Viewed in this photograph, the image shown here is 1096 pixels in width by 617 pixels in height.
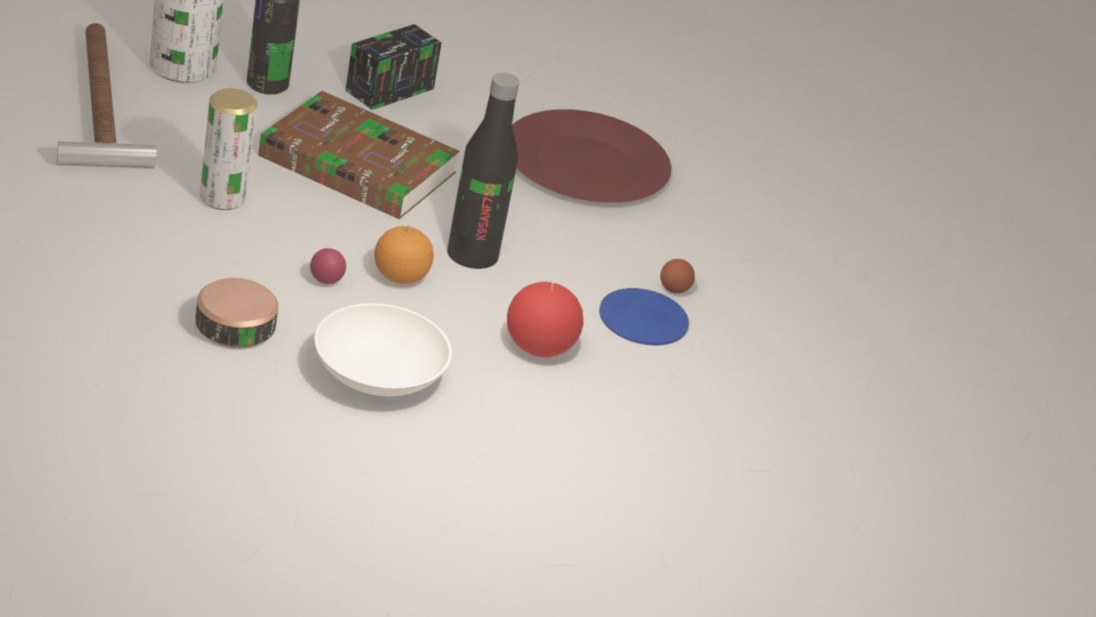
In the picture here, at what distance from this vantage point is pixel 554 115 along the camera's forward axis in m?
2.85

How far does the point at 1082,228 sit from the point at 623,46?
2.133ft

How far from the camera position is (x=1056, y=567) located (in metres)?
2.32

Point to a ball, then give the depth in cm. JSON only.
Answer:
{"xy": [677, 276], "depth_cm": 257.3}

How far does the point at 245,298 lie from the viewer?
2390 millimetres

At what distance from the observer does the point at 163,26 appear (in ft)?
8.98

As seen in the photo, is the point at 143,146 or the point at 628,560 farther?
the point at 143,146

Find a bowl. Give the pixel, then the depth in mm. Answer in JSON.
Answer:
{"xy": [382, 349], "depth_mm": 2412}

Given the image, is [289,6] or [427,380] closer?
[427,380]

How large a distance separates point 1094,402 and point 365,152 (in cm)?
88.6

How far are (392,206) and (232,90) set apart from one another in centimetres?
23.1

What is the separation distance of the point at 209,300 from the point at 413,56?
559 mm

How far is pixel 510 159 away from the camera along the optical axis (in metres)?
2.50

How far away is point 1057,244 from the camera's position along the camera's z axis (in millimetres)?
2833

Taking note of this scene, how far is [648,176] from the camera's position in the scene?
9.102ft

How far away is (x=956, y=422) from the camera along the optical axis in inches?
98.12

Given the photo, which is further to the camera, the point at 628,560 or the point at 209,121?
the point at 209,121

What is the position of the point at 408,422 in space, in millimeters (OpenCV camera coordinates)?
(-142, 117, 2327)

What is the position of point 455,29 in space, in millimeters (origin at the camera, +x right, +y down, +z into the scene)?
(-122, -369, 3007)
